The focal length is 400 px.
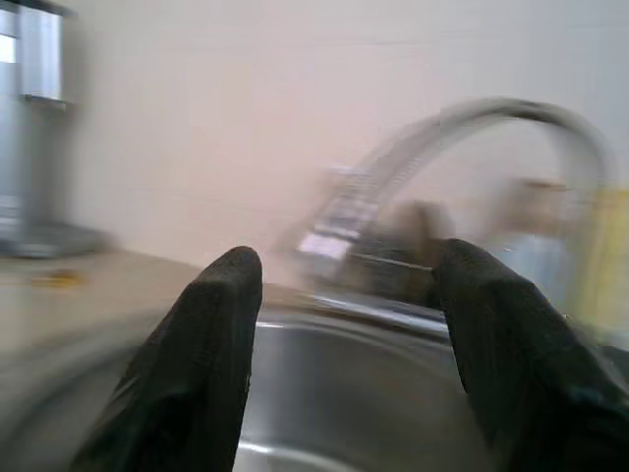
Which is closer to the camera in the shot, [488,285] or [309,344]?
[488,285]

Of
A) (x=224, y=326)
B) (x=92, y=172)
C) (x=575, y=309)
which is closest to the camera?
(x=224, y=326)

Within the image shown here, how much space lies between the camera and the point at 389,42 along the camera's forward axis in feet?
1.665

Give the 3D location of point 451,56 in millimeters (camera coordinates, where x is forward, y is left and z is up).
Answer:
(475, -164, 208)

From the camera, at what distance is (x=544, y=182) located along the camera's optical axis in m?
0.432

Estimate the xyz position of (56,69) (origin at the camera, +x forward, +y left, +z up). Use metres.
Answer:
(0.695, 0.451, 0.283)

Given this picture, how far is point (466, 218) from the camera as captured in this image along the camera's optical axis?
1.532 ft

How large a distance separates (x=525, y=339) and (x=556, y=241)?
393mm

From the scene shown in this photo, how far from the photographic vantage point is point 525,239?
401 millimetres

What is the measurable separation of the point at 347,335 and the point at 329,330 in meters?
0.021

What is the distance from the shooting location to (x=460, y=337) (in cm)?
8.5

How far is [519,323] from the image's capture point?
0.064 metres

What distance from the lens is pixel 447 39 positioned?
18.82 inches

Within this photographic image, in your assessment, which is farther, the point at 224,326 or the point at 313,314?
the point at 313,314

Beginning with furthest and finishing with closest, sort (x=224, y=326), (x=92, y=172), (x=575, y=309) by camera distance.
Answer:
(x=92, y=172) > (x=575, y=309) > (x=224, y=326)

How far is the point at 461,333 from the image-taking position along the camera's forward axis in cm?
8.4

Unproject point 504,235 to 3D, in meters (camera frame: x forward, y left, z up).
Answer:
(0.416, -0.199, -0.005)

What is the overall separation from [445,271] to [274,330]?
0.384 m

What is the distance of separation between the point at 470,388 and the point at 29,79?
2.786 ft

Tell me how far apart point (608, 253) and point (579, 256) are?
4.8 centimetres

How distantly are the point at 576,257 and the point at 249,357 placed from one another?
0.415 metres

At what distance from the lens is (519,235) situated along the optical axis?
40.4cm

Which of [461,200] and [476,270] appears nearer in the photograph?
[476,270]
